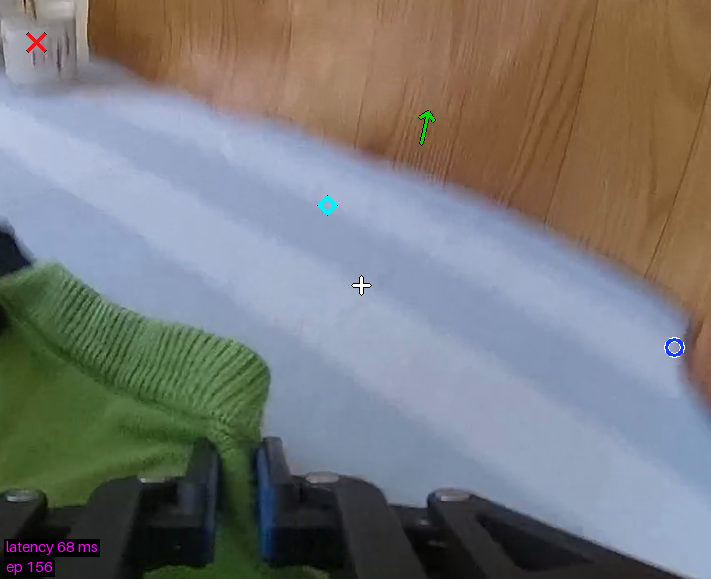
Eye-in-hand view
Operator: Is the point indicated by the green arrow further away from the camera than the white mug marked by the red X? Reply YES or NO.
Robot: NO
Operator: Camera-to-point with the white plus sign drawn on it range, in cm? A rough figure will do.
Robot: approximately 29 cm
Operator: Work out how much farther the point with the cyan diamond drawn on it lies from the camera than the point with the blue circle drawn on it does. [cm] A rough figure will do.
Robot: approximately 6 cm
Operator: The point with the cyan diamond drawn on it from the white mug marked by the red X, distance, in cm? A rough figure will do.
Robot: approximately 41 cm
